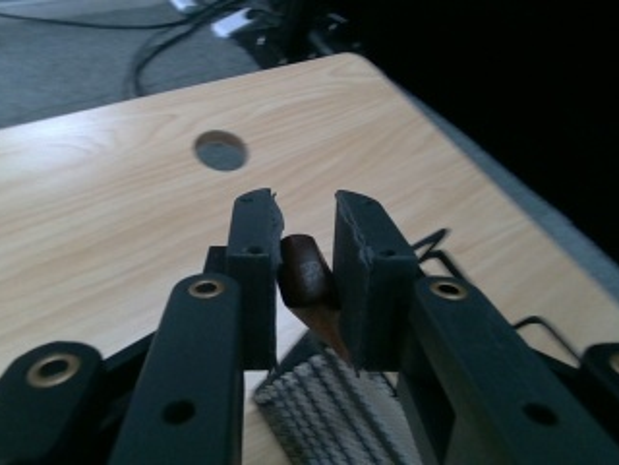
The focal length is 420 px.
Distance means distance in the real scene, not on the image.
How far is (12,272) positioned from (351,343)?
260 mm

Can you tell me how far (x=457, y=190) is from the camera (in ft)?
1.44

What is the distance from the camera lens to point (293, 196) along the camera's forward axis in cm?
36.9

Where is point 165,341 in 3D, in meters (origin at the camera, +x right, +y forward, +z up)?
(-0.021, 0.061, -0.016)

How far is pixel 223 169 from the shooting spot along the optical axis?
14.30 inches

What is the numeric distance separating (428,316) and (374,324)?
0.057 feet

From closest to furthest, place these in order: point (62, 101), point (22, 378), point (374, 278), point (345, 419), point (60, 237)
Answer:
point (22, 378) < point (374, 278) < point (345, 419) < point (60, 237) < point (62, 101)

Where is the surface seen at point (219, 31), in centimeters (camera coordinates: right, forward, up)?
(-34.1, 156.2, 75.7)

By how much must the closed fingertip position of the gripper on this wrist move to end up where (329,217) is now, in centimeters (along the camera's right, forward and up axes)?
(1.6, 25.6, 1.5)

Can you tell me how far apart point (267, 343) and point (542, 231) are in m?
0.43

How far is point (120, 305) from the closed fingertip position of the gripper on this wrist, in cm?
20.6

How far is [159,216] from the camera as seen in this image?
1.037ft

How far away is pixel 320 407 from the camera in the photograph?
0.848 feet

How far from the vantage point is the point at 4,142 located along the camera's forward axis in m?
0.31

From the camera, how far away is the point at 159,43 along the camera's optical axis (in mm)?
1432

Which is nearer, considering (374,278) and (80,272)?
(374,278)

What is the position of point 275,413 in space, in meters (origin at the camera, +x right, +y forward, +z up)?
(-0.021, 0.254, -0.110)

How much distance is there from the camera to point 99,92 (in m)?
1.22

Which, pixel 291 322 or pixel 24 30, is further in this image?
pixel 24 30

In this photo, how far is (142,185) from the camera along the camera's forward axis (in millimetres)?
327

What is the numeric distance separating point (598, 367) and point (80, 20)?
1.72 meters

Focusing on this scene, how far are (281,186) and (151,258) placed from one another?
0.13 meters

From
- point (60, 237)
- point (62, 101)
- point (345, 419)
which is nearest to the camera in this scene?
point (345, 419)

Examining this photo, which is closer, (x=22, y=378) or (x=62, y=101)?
(x=22, y=378)

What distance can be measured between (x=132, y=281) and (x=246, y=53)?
1.45m

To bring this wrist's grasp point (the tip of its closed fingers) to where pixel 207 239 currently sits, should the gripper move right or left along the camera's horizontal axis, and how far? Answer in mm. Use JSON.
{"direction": "left", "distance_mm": 79}

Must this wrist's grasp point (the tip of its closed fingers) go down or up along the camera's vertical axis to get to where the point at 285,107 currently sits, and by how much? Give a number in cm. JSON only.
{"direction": "up", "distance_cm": 13.1}
